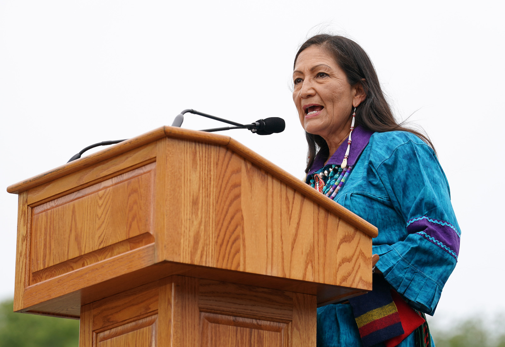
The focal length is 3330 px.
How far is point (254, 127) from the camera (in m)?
5.900
